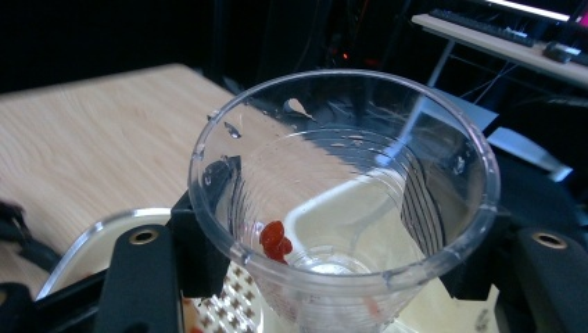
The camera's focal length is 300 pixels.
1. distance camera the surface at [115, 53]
117.0 cm
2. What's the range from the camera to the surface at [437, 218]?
9.3 cm
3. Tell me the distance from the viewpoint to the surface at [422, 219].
10.5 cm
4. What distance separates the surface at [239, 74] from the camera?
169.4 cm
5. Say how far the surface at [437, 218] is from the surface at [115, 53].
138.4 cm
